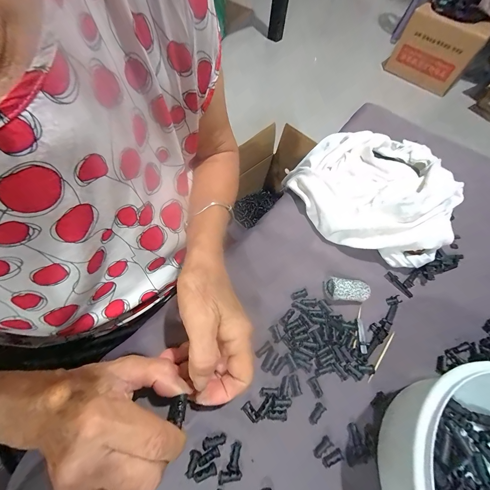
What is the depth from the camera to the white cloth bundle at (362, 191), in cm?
33.4
